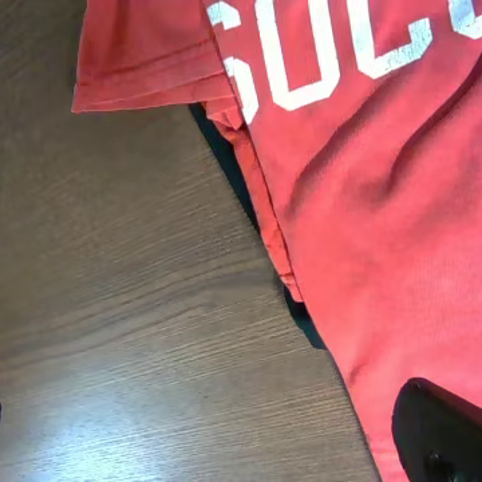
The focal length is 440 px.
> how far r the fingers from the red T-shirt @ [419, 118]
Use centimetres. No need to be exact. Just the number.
14
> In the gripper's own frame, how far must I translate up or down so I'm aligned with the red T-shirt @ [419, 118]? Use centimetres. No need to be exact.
4 up
